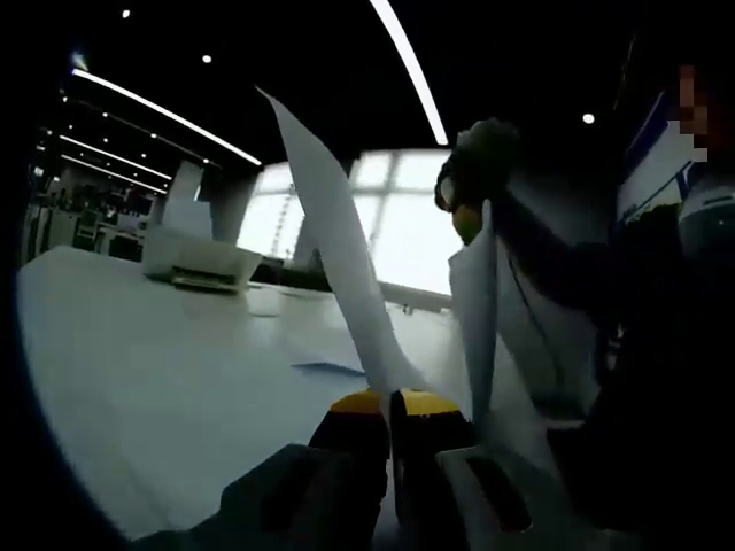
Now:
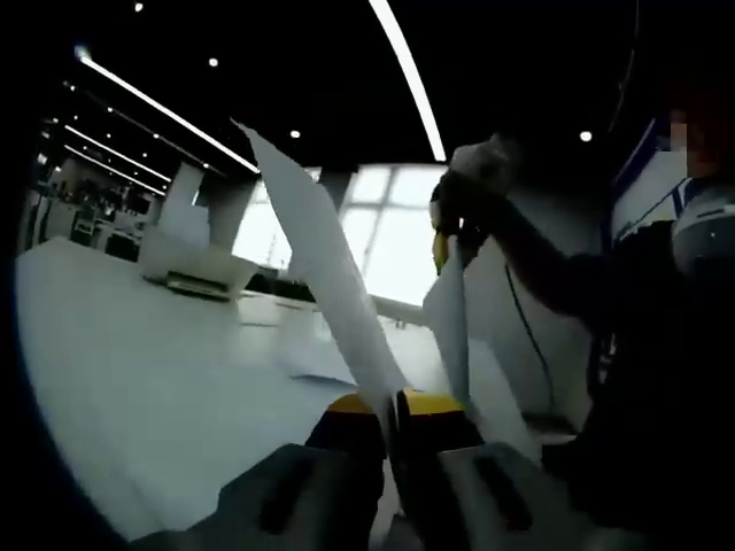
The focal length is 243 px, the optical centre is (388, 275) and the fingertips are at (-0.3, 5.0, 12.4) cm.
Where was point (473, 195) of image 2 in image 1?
[485, 172]
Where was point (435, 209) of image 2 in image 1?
[447, 186]
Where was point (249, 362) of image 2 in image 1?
[258, 355]
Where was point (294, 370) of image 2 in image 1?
[304, 358]
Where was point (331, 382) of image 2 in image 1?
[340, 371]
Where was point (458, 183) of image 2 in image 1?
[468, 160]
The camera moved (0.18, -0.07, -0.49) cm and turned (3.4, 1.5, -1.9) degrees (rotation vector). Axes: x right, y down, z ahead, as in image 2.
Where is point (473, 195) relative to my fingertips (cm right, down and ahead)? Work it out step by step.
Same point in image 1: (485, 172)
Lens distortion: too large to triangulate
Depth by eye ≈ 26.2 cm
Right of the camera ≈ 10.0 cm
Down from the camera ≈ -9.4 cm
From the fingertips = (right, down, depth) - fingertips = (10.0, -9.4, 26.2) - (-0.3, 5.0, 12.4) = (10.3, -14.4, 13.8) cm
Between the fingers? no
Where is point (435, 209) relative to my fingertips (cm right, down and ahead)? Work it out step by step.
Same point in image 1: (447, 186)
Lens distortion: small
With the camera's turn undone = (447, 186) rotated by (-3.4, -1.5, 1.9) degrees = (442, 204)
Disparity in x = 442 - 435 = 7 px, too small to triangulate
Depth by eye ≈ 27.1 cm
Right of the camera ≈ 5.5 cm
Down from the camera ≈ -7.7 cm
From the fingertips = (right, down, depth) - fingertips = (5.5, -7.7, 27.1) - (-0.3, 5.0, 12.4) = (5.8, -12.7, 14.7) cm
Between the fingers? no
